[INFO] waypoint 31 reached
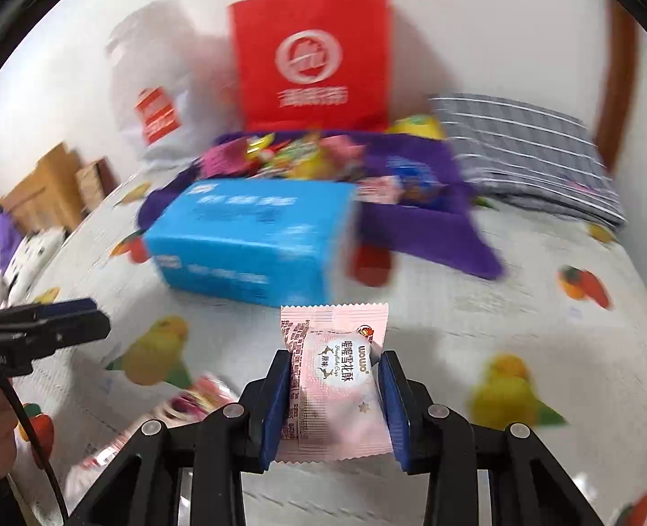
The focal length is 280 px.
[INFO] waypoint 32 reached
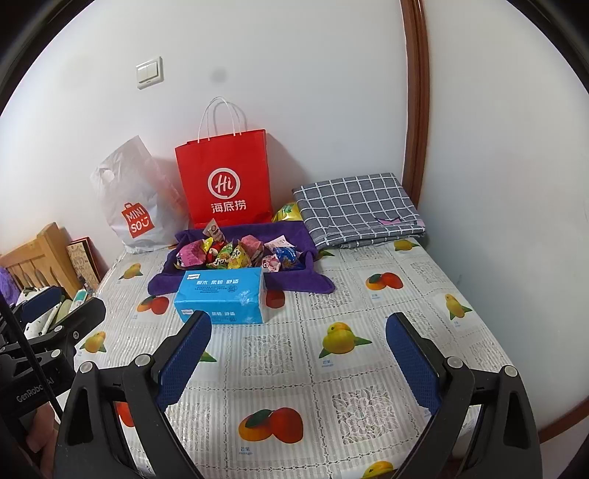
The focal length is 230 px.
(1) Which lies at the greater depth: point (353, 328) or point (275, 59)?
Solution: point (275, 59)
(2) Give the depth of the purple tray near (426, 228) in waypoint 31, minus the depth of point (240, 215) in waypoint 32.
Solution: -373 mm
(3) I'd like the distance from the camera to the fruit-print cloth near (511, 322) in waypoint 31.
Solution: approx. 169 mm
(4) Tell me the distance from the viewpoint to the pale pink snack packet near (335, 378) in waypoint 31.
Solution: approx. 95 mm
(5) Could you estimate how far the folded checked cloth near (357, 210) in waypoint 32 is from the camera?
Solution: approx. 612 mm
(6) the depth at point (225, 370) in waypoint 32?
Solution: approx. 292 mm
